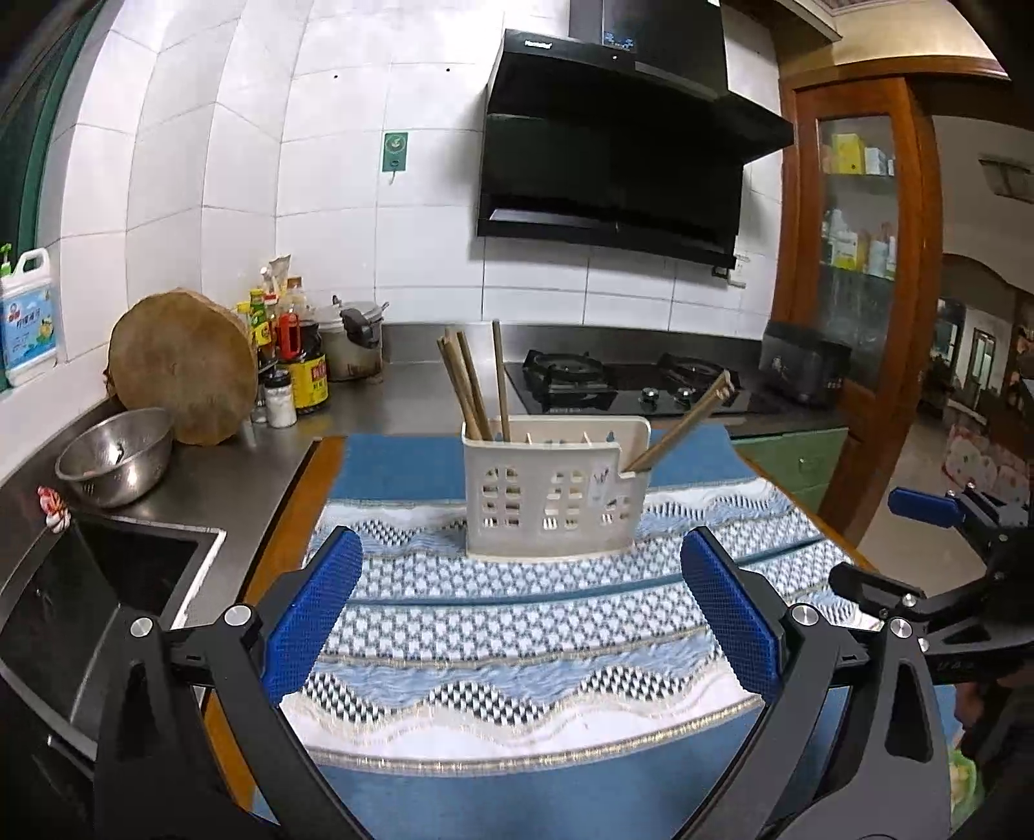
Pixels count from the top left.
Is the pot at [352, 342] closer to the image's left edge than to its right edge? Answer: yes
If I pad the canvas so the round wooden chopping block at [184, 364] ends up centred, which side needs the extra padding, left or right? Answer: left
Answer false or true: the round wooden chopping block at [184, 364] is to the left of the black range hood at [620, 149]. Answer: true
